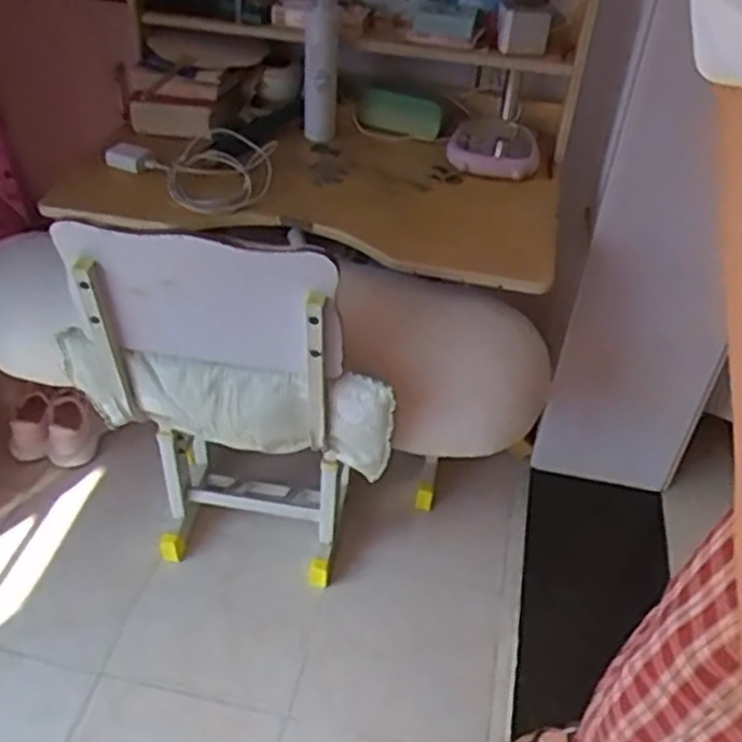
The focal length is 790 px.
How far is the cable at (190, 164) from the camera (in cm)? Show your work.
Edge pixels: (108, 166), (278, 142)
Actual size ≈ 26.0 cm
Size in pixels = √((278 − 108)² + (166 − 142)²) = 172 px
Depth = focal length × actual size / size in pixels = 790 × 26.0 / 172 = 119.4 cm
